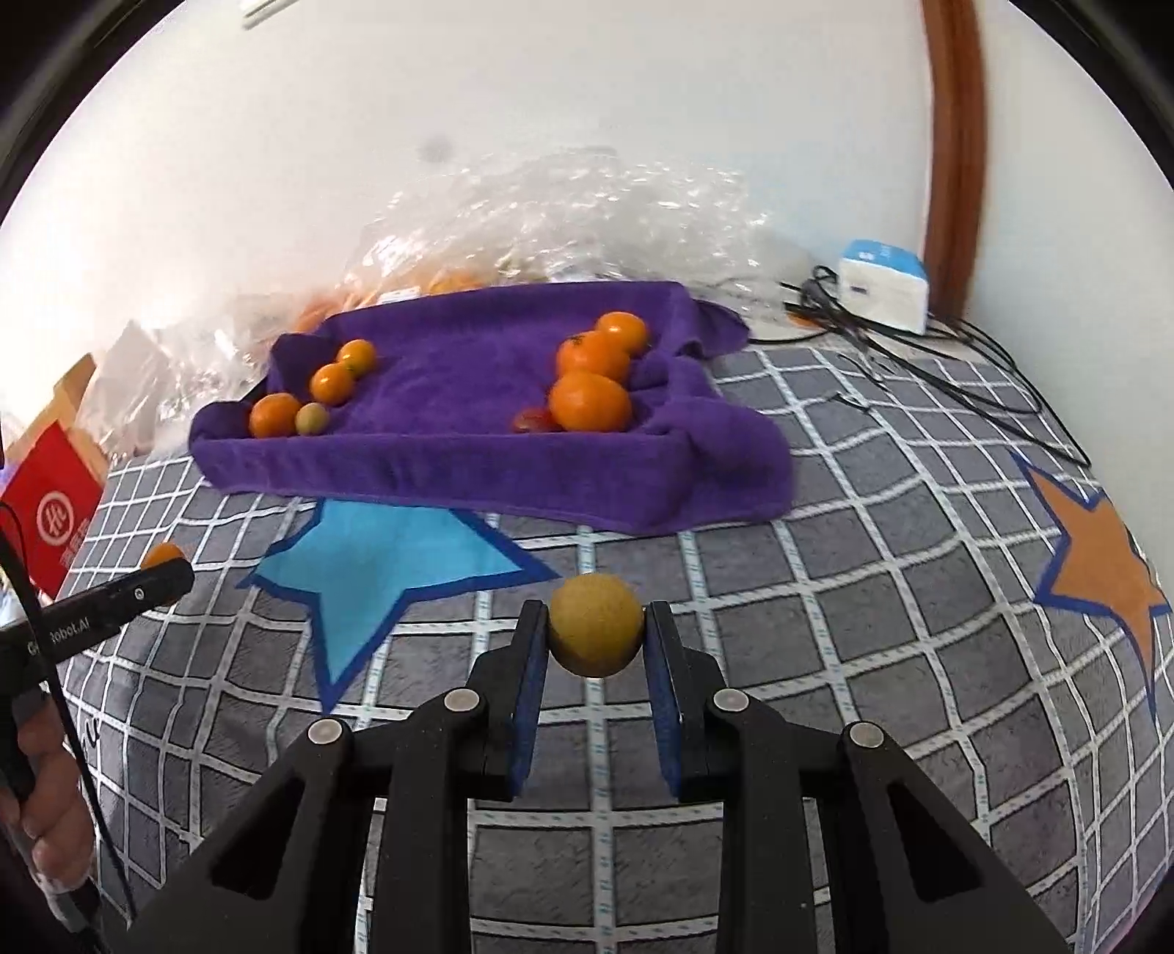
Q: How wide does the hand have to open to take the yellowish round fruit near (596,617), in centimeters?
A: 2.3 cm.
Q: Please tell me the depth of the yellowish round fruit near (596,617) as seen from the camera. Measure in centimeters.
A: 10.8 cm.
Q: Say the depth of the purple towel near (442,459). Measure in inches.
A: 7.7 in.
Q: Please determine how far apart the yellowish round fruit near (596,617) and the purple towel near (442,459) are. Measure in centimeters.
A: 12.1 cm.
